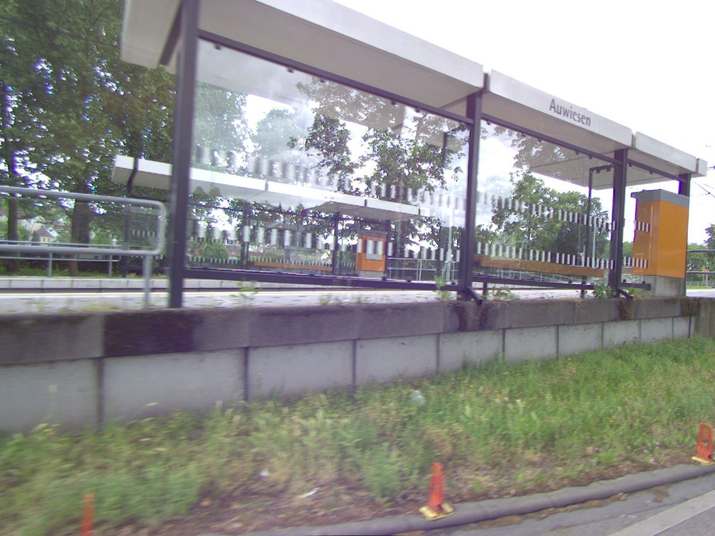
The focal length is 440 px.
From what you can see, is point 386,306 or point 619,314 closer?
point 386,306

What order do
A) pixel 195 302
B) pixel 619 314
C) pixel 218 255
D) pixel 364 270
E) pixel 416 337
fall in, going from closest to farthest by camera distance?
pixel 195 302 < pixel 416 337 < pixel 619 314 < pixel 218 255 < pixel 364 270

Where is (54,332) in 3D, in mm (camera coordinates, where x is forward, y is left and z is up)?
(3286, 2263, -459)

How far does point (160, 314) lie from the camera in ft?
12.1

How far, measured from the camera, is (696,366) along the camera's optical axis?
234 inches

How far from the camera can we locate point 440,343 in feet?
17.9

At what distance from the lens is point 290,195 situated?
48.4ft

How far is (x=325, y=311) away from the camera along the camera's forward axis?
4.48 m

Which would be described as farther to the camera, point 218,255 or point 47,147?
point 47,147

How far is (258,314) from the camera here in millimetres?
4152

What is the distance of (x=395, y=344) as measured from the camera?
507 centimetres

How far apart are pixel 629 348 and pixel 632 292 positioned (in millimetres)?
1393

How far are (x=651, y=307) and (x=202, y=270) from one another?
25.7 ft

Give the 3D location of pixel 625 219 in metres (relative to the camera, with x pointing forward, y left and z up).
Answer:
(7.85, -4.80, 0.83)

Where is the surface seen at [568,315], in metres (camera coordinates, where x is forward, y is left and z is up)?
(6.66, -3.20, -0.69)

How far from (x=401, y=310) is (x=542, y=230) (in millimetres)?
44477

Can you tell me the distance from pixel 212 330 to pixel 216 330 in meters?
0.03

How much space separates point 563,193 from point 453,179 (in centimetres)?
2101

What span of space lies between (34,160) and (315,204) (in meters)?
13.1

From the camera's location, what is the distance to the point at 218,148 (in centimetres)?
397

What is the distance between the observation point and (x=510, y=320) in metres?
6.00

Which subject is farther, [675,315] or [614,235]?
[675,315]

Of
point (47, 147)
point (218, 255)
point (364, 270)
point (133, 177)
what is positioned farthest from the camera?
point (47, 147)
